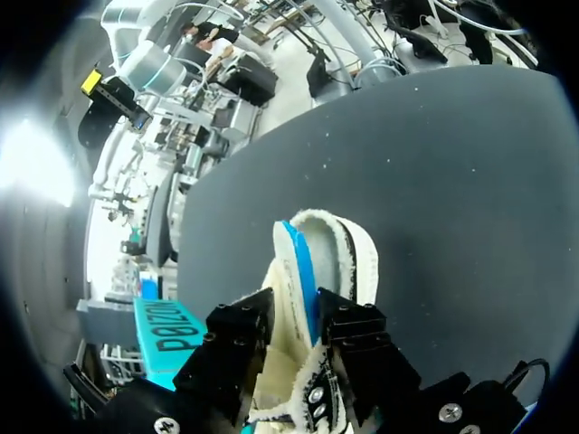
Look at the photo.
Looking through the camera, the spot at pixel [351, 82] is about 68 cm away.
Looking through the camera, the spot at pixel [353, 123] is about 19 cm away.
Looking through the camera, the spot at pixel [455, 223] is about 11 cm away.
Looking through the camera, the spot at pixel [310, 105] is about 135 cm away.
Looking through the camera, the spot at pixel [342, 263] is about 12 cm away.
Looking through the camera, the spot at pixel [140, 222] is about 287 cm away.
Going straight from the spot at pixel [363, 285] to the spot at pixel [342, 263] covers 2 cm.
